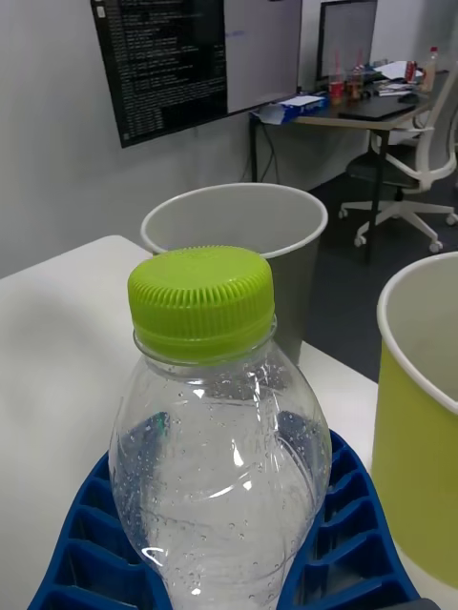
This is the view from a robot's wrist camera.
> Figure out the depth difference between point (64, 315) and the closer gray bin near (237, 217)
6.8 inches
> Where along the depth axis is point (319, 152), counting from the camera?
112.2 inches
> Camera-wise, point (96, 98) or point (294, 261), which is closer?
point (294, 261)
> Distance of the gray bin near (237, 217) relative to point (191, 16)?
52.8 inches
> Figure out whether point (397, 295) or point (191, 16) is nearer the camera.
point (397, 295)
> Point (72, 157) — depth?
63.8 inches
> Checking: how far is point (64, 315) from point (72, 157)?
47.1 inches
